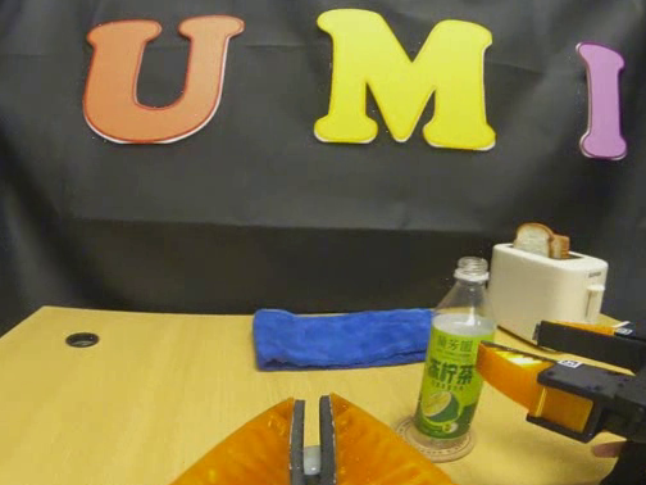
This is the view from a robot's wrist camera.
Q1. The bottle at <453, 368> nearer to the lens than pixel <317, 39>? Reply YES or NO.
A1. YES.

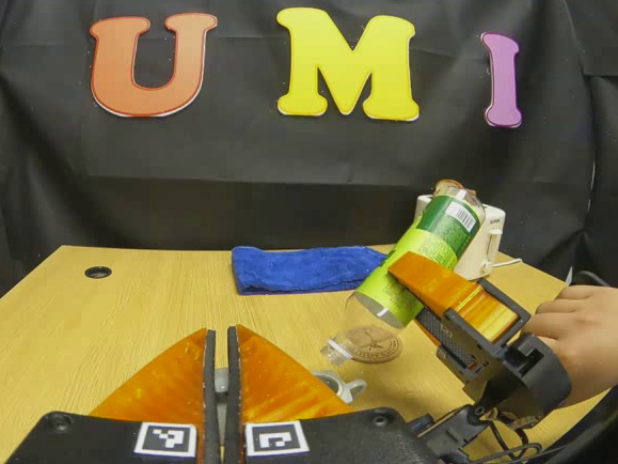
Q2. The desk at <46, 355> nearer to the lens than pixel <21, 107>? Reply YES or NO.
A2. YES.

